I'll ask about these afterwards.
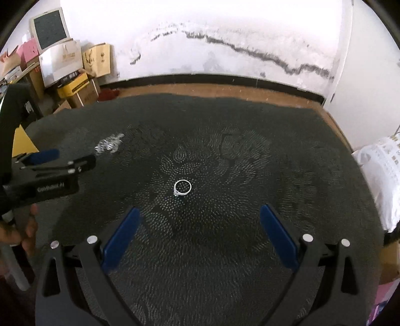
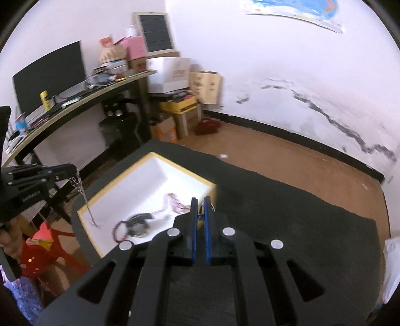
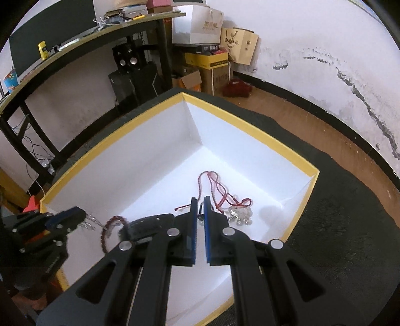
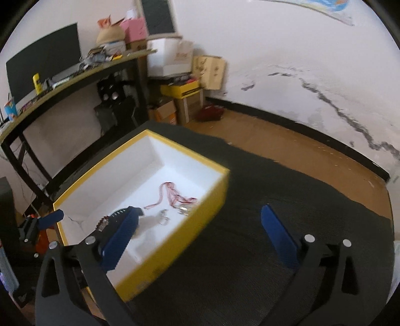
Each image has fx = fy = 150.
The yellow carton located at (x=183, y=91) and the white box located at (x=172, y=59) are 12.3 in apart.
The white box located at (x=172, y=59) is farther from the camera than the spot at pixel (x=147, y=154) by 25.5 in.
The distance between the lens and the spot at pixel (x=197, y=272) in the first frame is 4.6 in.
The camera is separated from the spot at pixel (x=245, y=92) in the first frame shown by 47.1 in.
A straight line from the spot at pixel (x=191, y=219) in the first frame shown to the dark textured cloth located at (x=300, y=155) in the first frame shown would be 7.2 in long.
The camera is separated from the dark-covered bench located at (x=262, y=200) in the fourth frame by 13.0 in.
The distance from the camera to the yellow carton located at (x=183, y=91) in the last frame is 45.4 in.
